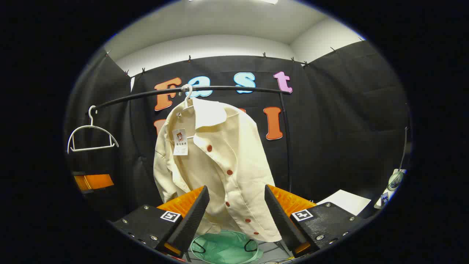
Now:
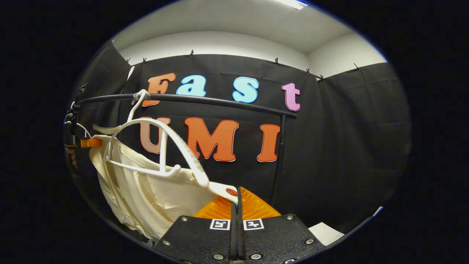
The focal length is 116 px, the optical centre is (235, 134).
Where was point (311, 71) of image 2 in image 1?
[295, 59]
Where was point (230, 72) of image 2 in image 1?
[228, 69]
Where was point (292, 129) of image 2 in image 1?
[290, 108]
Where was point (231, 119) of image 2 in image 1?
[239, 108]
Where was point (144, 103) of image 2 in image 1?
[157, 107]
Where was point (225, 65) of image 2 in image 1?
[222, 64]
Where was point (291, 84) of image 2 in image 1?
[280, 73]
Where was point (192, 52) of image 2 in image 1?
[190, 58]
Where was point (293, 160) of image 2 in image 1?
[297, 134]
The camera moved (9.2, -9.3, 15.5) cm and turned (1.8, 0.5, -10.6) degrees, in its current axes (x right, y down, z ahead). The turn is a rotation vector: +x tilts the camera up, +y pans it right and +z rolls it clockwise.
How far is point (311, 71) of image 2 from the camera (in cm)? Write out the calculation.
Match in image 1: (295, 59)
Lens distortion: too large to triangulate
Estimated depth ~ 87.8 cm
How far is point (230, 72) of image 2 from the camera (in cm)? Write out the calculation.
Match in image 1: (228, 69)
Lens distortion: too large to triangulate
Estimated depth ~ 79.9 cm
